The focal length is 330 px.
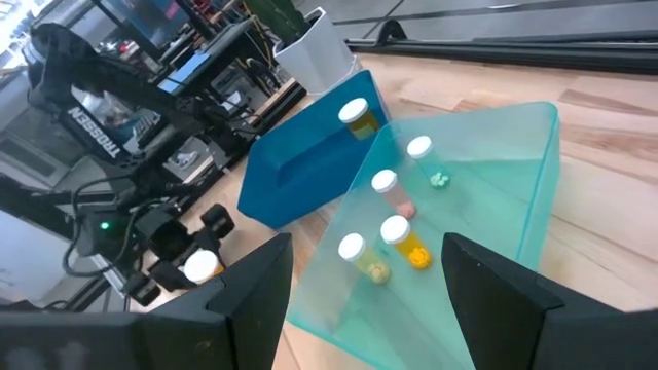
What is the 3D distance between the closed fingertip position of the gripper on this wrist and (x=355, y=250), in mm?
207

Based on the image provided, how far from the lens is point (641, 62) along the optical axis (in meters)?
0.317

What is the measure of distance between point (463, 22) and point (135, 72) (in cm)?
230.6

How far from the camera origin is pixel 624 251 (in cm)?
24.2

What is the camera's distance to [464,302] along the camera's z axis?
8.8 cm

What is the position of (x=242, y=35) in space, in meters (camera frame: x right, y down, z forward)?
(-0.334, -0.556, 1.215)

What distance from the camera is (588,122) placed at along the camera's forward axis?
32.4 centimetres

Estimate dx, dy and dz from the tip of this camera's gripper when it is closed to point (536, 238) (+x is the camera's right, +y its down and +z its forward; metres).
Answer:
(0.146, 0.022, 0.146)

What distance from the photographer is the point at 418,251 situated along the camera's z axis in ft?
1.056

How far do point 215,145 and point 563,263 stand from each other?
74.8 cm

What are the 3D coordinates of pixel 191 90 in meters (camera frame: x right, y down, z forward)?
(-0.490, -0.332, 1.147)

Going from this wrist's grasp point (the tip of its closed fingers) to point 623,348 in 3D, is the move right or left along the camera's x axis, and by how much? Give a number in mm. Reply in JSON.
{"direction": "right", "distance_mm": 27}

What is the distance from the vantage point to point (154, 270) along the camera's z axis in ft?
1.553

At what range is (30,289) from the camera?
127.50 inches

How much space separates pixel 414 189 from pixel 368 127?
130 millimetres

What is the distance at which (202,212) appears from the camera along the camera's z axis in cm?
73.9

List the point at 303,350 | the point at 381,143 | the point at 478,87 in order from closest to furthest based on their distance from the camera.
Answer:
1. the point at 303,350
2. the point at 381,143
3. the point at 478,87

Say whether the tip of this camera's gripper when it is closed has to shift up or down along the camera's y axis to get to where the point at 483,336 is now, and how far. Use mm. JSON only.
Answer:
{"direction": "down", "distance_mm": 17}

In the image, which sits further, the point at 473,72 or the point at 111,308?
the point at 111,308

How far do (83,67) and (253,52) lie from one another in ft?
3.137

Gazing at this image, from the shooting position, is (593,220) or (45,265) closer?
(593,220)

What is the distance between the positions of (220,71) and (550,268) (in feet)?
3.982

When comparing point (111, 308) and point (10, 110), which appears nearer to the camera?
point (111, 308)

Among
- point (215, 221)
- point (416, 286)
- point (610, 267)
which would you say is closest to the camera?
point (610, 267)

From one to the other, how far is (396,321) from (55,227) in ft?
2.377

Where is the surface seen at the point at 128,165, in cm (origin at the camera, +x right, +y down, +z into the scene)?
(-34.2, -3.5, 55.0)

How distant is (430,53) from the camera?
0.573 meters
